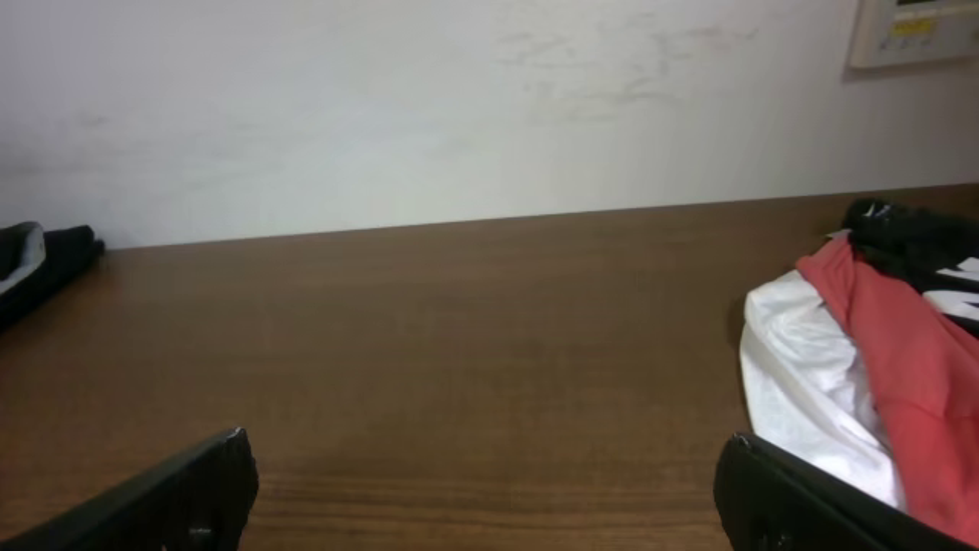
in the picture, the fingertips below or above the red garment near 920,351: below
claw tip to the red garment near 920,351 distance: 14.1 inches
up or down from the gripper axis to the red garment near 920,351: down
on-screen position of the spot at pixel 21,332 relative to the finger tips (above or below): above
